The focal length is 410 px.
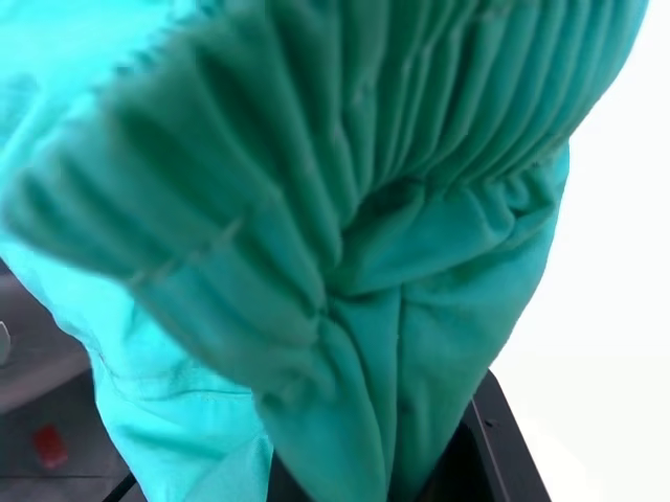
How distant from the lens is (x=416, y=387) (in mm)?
65

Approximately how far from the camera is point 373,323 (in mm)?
63

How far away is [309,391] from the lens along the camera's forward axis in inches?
2.47

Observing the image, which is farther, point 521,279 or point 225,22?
point 521,279

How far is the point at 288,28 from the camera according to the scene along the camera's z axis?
0.165ft

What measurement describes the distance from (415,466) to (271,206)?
0.04 meters

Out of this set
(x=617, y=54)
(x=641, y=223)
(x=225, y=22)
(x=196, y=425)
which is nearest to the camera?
(x=225, y=22)

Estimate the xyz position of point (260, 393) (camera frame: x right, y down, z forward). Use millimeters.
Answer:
(-11, 22, 65)

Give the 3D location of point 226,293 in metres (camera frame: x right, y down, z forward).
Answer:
(-0.015, 0.006, 0.061)

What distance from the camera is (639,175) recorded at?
0.673ft

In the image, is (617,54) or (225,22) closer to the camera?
(225,22)

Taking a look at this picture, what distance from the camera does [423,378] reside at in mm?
65

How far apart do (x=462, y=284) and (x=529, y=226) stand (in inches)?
0.62

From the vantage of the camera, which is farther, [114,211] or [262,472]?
[262,472]

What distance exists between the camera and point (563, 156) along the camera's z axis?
7.1 centimetres

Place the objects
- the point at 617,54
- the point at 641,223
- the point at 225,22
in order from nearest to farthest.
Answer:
the point at 225,22
the point at 617,54
the point at 641,223

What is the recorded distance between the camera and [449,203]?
0.07 metres

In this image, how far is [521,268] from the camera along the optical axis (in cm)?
7.0

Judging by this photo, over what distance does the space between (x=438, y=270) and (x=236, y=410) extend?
6.2 centimetres

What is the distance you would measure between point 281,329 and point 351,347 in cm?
1.1

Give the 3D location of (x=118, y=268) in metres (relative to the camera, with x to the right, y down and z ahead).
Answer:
(-0.031, 0.002, 0.060)

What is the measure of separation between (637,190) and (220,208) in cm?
22.4

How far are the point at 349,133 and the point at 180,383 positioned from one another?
0.254 feet
